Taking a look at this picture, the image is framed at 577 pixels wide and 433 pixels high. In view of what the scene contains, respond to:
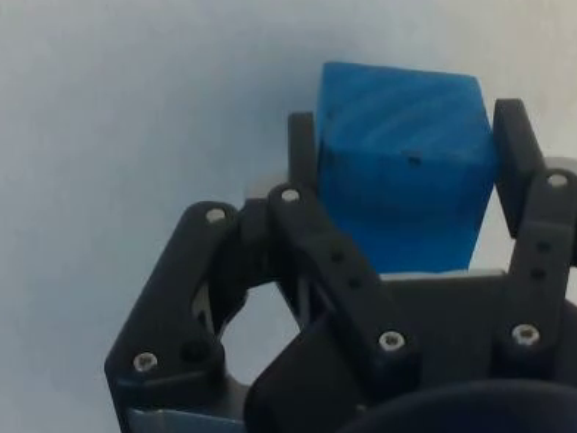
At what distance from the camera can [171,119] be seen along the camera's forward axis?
37.5 cm

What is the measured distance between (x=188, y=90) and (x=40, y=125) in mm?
67

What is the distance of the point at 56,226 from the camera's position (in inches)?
16.33

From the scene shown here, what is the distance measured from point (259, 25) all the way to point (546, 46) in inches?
4.32

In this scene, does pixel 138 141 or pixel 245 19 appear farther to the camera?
pixel 138 141

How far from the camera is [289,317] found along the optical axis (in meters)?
0.442

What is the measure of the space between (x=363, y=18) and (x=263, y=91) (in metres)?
0.050

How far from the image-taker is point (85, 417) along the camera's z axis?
1.636 feet

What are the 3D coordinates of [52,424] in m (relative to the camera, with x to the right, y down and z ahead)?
(-0.135, 0.119, 0.504)

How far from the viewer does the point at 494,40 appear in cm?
34.6

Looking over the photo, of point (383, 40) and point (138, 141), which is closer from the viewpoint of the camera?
point (383, 40)

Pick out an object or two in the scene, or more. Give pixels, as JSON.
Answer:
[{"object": "blue block", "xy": [397, 162]}]

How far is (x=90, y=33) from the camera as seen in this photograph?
354 mm

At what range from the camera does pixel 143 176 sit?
0.394 m

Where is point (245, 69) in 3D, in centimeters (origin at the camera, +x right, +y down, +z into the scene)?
(-1.7, -5.8, 35.9)

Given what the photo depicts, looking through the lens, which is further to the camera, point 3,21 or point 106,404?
point 106,404

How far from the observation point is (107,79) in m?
0.366

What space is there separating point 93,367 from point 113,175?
129mm
